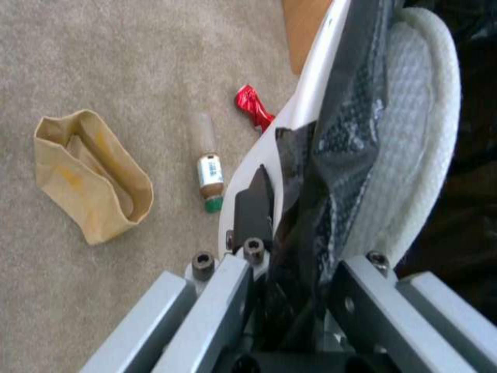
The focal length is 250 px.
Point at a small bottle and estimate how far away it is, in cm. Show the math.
Location: (206, 157)
Endpoints: (196, 164), (219, 160)
Size in the image = √((219 - 196)² + (164 - 160)²) = 23 px
Real size ≈ 5.0 cm
Depth = focal length × real size / size in the image = 250 × 5.0 / 23 = 54.3 cm
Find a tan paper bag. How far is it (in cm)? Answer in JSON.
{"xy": [87, 172], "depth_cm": 39.7}
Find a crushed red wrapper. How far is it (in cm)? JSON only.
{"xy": [247, 100], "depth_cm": 67.8}
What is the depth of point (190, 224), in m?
0.54
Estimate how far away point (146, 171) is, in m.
0.51
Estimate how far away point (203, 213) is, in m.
0.57
